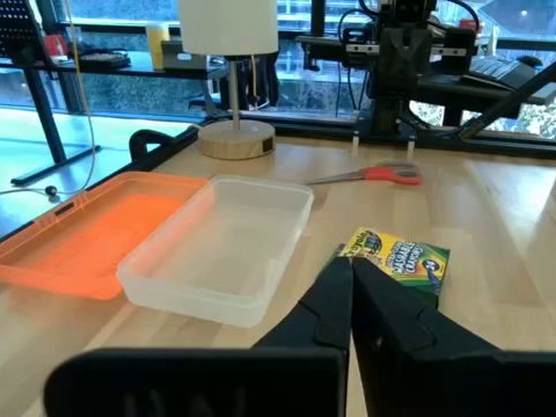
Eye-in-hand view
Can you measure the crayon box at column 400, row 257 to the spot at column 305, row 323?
approx 305 millimetres
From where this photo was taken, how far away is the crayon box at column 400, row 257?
348 millimetres or so.
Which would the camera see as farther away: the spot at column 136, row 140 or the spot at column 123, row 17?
The spot at column 123, row 17 is the farther one.
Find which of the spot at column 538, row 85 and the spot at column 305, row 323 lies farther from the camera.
The spot at column 538, row 85 is the farther one.
